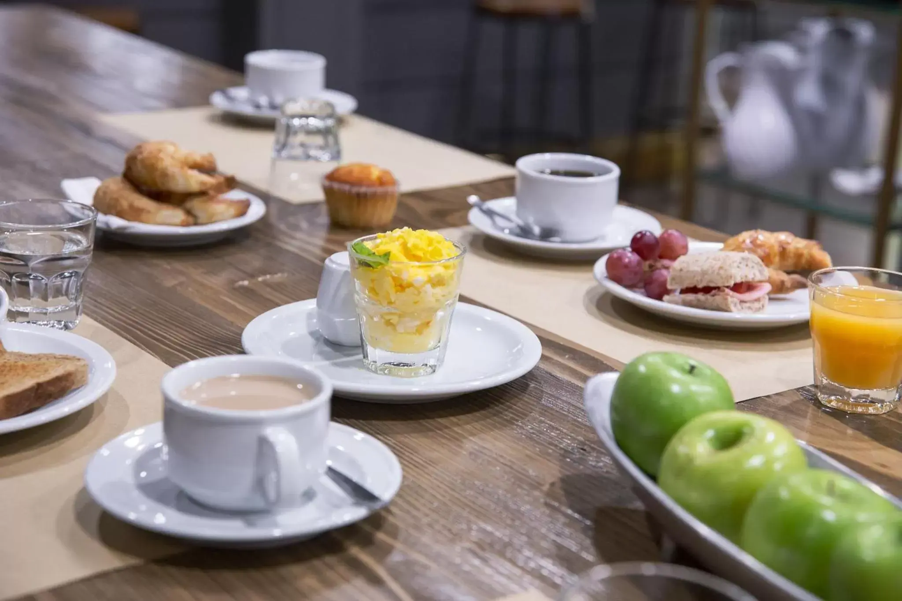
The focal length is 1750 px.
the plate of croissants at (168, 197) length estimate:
17cm
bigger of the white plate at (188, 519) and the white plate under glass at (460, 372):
the white plate under glass
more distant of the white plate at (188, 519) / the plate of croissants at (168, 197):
the plate of croissants
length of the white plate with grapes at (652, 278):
16cm
